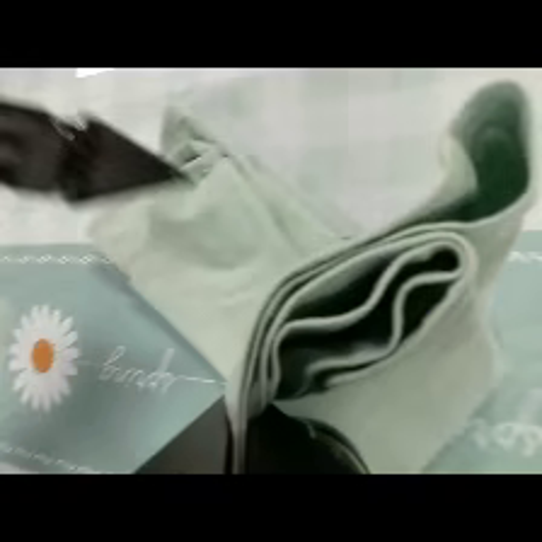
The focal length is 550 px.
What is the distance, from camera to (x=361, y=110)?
0.460m

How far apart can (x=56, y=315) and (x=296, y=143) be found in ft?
1.103

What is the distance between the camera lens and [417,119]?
1.425 ft

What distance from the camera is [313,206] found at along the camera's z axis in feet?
1.558

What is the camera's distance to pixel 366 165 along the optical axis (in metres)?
0.453

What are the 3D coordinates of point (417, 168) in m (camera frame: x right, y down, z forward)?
(0.141, -0.103, 0.431)

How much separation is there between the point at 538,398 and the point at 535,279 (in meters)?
0.080

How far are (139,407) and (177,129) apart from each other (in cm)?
28.5

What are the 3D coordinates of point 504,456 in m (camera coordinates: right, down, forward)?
(0.182, 0.105, 0.376)

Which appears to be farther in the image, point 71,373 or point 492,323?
point 71,373

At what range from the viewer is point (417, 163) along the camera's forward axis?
0.431 m

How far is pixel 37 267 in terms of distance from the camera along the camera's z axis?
662 millimetres

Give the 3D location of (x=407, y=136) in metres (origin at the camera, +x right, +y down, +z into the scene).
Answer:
(0.136, -0.130, 0.437)

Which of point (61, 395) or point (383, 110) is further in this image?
point (61, 395)

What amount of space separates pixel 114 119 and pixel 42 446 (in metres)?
0.375

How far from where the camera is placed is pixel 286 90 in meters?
0.500

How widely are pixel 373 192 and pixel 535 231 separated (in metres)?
0.122

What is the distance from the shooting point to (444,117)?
0.424 meters

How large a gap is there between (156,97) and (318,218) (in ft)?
0.782

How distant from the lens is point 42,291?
0.654 meters

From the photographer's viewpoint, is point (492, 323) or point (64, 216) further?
point (64, 216)
